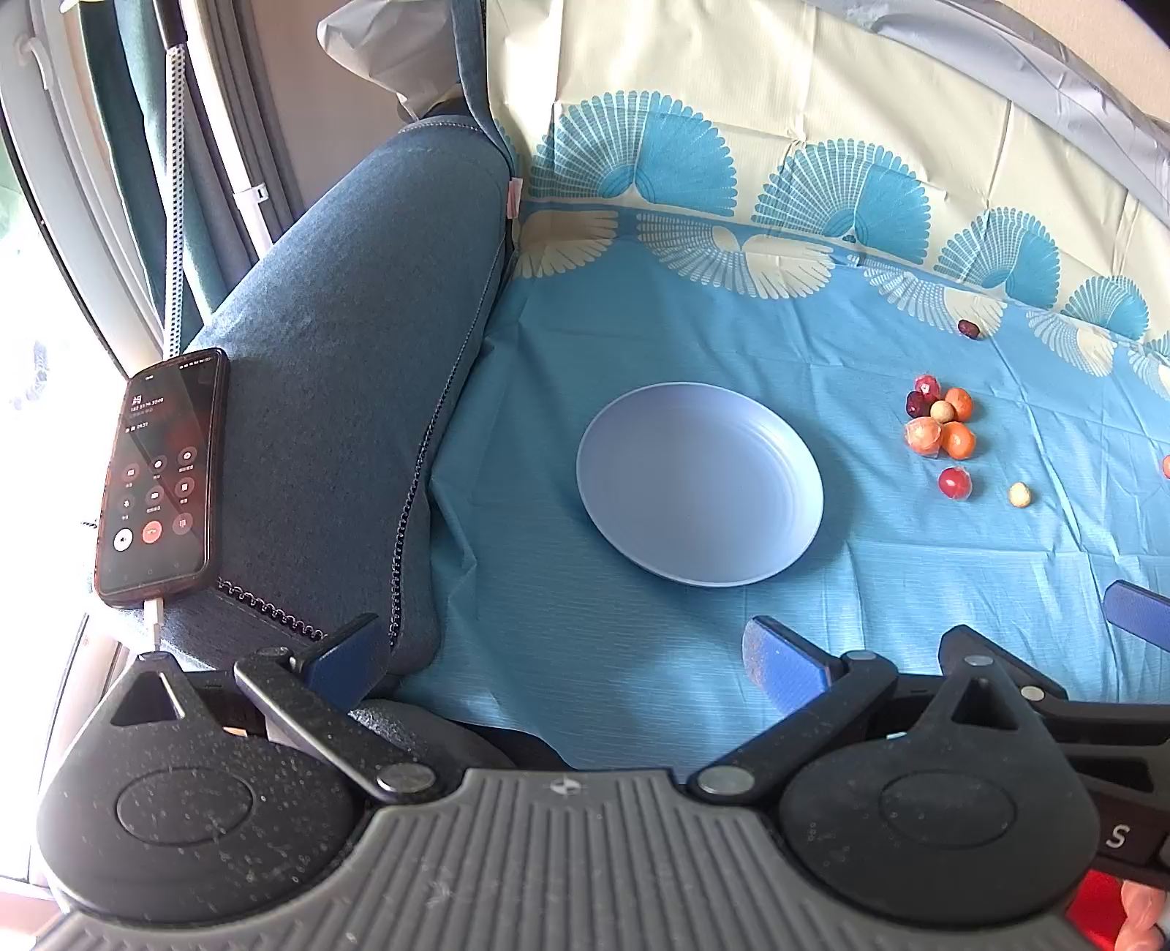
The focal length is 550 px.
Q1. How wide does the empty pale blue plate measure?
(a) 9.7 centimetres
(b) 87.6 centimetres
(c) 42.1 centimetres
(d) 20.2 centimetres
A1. d

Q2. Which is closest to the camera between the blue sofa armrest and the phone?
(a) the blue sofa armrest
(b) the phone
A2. b

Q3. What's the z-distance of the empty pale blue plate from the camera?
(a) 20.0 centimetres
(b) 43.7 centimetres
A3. b

